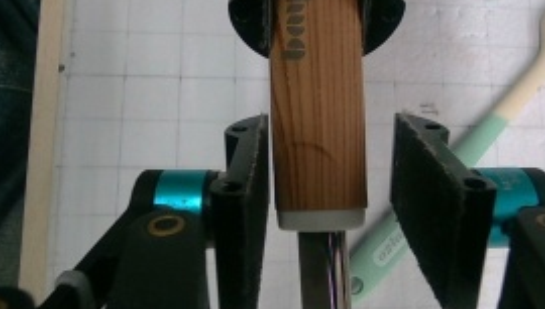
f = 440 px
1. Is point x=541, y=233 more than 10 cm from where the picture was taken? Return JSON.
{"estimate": false}
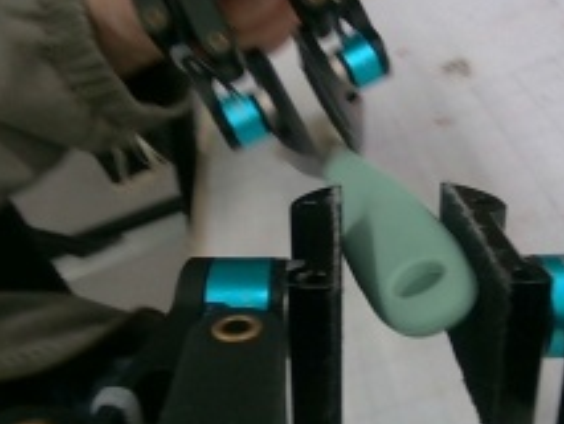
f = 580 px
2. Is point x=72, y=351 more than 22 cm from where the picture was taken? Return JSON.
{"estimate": true}
